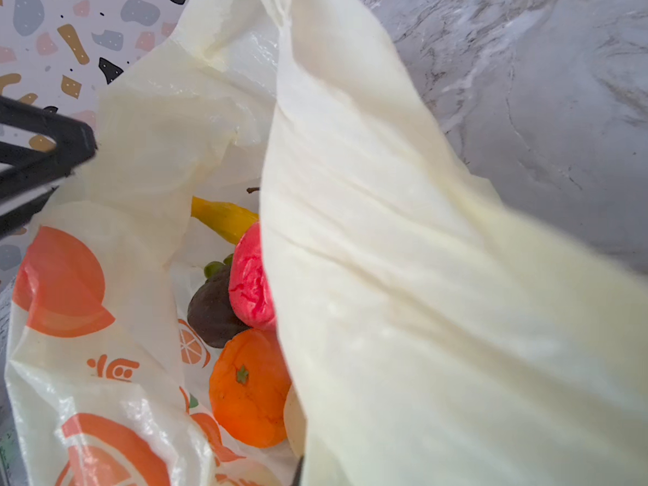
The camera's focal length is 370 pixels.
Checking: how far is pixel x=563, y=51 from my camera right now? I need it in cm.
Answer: 30.6 centimeters
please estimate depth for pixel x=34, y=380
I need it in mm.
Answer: 139 millimeters
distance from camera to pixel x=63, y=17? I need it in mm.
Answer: 536 millimeters
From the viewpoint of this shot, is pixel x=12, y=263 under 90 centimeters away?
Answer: yes
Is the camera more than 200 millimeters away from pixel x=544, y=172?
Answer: yes
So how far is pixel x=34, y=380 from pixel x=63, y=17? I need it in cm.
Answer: 58.9 centimeters
